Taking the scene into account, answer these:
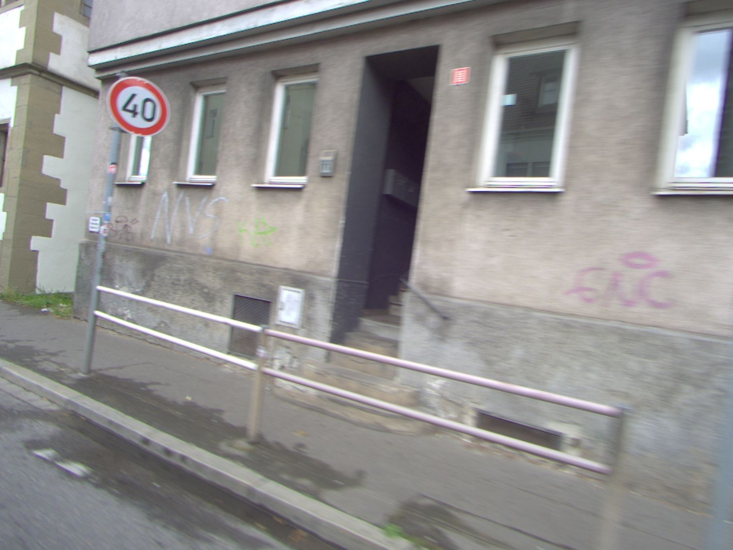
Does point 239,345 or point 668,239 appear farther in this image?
point 239,345

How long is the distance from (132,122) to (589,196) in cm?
470

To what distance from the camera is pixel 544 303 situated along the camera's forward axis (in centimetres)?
387

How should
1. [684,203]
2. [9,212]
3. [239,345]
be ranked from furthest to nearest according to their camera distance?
1. [9,212]
2. [239,345]
3. [684,203]

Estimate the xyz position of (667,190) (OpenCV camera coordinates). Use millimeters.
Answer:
(2451, -658, 3598)

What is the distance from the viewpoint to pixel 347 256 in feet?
17.3

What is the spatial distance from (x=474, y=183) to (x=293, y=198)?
227 cm

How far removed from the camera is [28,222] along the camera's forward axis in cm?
983

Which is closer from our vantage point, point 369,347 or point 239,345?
point 369,347

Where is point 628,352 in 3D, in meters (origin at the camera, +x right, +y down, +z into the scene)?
(2.08, 0.59, 3.48)

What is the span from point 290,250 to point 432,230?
75.1 inches

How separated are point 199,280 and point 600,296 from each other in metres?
4.96

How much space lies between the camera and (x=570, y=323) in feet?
12.3

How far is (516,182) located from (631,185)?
3.35 feet

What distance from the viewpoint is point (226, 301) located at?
6.00m

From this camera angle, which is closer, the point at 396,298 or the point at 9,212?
the point at 396,298

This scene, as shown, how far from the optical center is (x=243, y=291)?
5.83 metres

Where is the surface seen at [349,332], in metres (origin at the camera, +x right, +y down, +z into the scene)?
(-0.20, 0.67, 5.46)

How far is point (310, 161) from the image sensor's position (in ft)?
18.1

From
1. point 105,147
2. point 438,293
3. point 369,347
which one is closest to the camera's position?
point 438,293

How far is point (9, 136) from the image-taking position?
9.98m

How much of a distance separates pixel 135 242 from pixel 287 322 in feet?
11.4

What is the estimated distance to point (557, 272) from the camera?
3840mm
